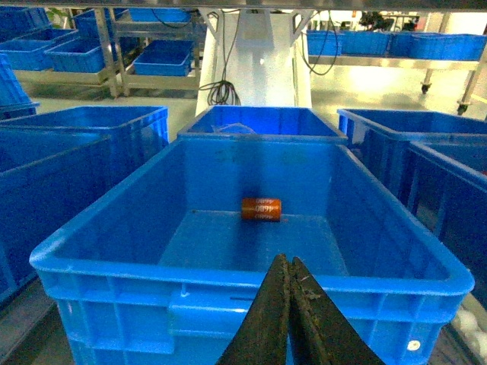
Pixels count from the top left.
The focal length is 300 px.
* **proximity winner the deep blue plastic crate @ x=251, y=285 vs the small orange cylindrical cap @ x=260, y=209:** the deep blue plastic crate
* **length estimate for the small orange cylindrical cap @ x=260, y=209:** 0.078 m
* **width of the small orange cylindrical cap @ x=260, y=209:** 0.044 m
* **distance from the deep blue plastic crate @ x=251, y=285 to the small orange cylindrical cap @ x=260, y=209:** 0.397 m
